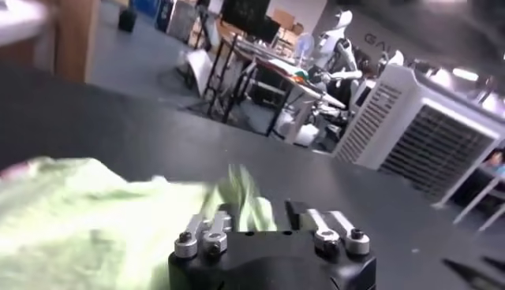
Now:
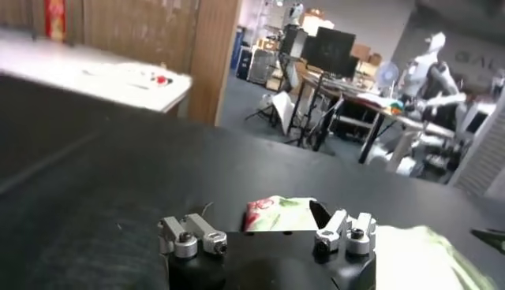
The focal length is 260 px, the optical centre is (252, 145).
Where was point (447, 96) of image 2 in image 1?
[348, 71]
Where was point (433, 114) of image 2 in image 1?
[337, 87]
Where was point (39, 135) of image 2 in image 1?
out of view
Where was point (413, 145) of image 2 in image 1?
[314, 114]
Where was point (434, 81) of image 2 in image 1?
[340, 56]
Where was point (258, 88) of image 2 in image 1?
[177, 43]
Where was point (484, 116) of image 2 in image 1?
[368, 91]
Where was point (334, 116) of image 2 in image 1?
[252, 80]
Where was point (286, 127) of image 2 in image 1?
[202, 88]
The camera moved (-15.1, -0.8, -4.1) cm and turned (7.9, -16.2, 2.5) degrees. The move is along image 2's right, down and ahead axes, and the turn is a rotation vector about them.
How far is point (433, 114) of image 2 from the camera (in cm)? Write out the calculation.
Match in image 1: (337, 87)
Lens distortion: small
Without the rotation = (337, 87) rotated by (-7.9, 16.2, -2.5) degrees = (424, 112)
Disparity in x = 424 - 433 = -9 px, too small to triangulate
Depth by eye ≈ 253.5 cm
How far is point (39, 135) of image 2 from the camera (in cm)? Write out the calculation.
Match in image 1: out of view, so can't triangulate
Depth by eye ≈ 38.5 cm
